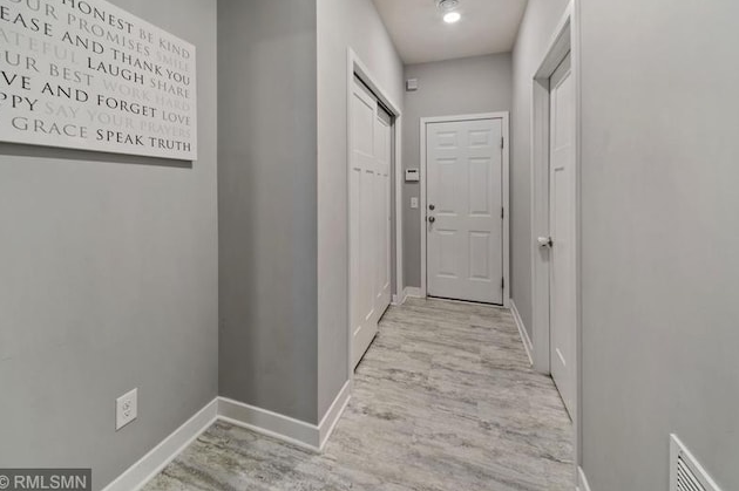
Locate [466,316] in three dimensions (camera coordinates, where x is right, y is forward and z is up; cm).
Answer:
(97, 346, -72)

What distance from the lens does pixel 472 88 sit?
375 centimetres

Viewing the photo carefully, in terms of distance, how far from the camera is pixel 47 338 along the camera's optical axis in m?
1.16

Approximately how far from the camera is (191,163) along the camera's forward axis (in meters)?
1.69

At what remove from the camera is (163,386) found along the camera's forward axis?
1.58 meters

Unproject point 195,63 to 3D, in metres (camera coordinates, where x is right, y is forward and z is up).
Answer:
(-0.84, 1.65, 0.87)

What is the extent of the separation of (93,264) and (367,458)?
1414mm

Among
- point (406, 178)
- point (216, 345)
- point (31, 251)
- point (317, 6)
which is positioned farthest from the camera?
point (406, 178)

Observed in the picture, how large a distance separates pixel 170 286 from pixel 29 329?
1.72ft

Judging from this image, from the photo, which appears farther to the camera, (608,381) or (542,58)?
(542,58)

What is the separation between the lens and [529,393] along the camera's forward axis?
2.13m

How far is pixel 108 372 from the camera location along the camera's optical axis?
134 cm

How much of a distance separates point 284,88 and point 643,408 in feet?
5.95

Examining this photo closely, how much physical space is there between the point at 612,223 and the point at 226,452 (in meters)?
1.88

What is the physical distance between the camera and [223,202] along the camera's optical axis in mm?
1836

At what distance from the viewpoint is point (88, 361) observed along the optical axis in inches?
50.4

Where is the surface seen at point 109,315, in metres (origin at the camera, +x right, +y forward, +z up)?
(-1.02, 1.35, -0.28)

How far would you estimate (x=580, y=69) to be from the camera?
1362mm

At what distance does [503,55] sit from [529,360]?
3067 millimetres

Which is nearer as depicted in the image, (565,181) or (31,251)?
(31,251)

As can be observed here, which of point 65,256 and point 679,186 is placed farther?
point 65,256

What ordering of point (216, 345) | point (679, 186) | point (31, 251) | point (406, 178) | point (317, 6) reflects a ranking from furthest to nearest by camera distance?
point (406, 178), point (216, 345), point (317, 6), point (31, 251), point (679, 186)

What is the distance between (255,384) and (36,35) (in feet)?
5.35
